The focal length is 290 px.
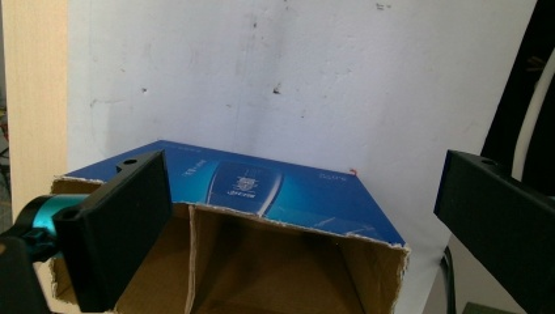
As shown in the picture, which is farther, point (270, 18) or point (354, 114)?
point (354, 114)

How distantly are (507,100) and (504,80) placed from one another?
0.289 feet

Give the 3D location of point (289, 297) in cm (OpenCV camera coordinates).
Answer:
(1.1, 12.7, 25.5)

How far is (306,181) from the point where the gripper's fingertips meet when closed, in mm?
177

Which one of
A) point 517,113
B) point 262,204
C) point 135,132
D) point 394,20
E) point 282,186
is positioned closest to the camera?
point 262,204

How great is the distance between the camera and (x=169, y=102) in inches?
13.29

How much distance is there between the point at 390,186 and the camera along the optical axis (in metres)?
0.356

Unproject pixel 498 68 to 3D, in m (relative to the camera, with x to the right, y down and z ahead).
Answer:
(0.251, -0.101, 0.321)

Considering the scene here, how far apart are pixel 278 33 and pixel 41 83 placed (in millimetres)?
303

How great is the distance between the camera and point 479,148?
1.128 feet

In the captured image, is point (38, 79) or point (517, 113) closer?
point (38, 79)

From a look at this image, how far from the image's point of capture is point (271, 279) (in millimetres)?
273

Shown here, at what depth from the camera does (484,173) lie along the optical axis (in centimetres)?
8.0

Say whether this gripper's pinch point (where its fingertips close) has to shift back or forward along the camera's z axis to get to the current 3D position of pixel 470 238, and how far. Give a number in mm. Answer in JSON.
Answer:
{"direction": "back", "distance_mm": 29}

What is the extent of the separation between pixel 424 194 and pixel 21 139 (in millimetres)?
529

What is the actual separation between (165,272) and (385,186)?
266mm

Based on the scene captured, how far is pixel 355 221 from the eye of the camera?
212 mm

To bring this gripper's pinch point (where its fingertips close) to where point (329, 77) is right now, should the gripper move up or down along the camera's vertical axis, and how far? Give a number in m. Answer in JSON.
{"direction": "up", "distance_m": 0.099}

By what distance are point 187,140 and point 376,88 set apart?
233 millimetres

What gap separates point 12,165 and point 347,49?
1.518 ft

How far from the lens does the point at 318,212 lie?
217mm

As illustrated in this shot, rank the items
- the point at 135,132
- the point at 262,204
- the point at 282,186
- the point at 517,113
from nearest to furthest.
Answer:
1. the point at 262,204
2. the point at 282,186
3. the point at 135,132
4. the point at 517,113

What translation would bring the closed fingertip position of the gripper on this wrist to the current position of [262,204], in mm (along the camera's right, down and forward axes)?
(-21, 28, 98)

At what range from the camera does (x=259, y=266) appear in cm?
29.1

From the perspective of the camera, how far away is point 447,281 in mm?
377

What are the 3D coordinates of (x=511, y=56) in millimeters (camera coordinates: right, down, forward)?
(263, -113, 318)

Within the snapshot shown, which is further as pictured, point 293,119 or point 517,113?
point 517,113
